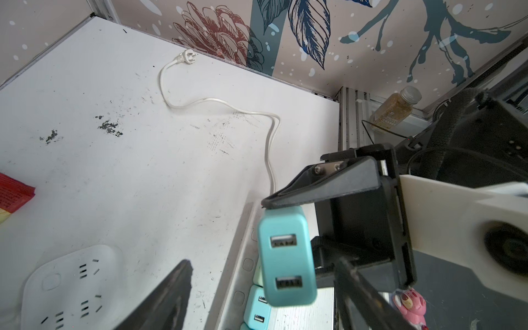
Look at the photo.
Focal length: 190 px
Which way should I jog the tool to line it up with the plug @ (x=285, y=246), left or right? right
